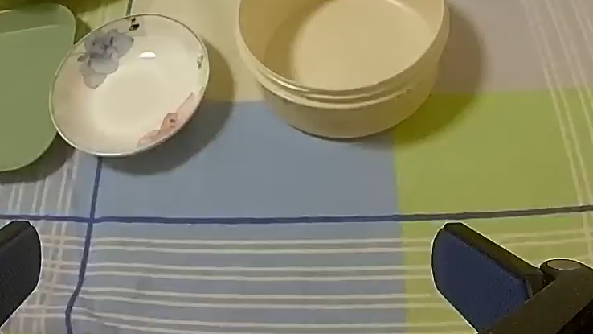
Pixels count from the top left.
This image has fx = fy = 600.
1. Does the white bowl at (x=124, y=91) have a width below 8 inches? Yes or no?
yes
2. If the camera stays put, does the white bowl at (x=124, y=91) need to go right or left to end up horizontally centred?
right
